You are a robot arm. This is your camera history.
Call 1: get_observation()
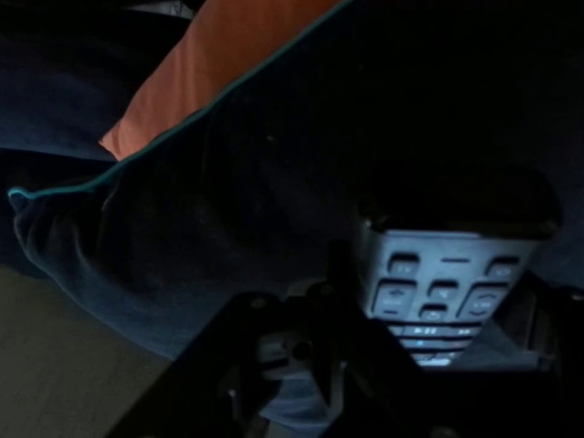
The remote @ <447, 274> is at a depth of 11.9 centimetres.
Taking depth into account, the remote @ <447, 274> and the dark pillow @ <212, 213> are 12.5 centimetres apart.
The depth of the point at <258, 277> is 21.2 centimetres.
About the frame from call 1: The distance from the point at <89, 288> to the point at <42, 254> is 3.6 centimetres.
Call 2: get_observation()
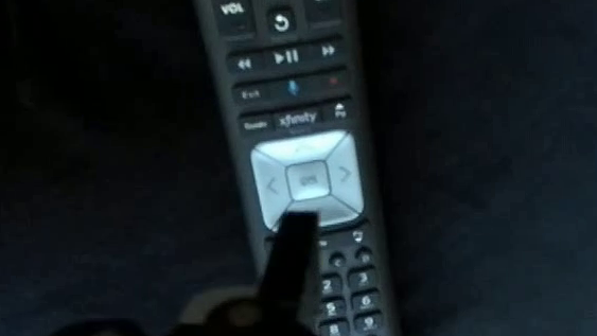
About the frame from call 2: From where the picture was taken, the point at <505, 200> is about 28.7 centimetres away.
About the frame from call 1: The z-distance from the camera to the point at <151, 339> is 26.2 centimetres.
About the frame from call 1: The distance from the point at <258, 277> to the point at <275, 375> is 9.5 centimetres.
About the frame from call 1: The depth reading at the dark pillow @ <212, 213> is 21.4 centimetres.
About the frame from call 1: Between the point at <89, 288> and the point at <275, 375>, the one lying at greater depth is the point at <89, 288>.
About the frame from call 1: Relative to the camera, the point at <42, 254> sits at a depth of 26.4 centimetres.
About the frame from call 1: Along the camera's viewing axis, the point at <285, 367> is 11.9 centimetres out.
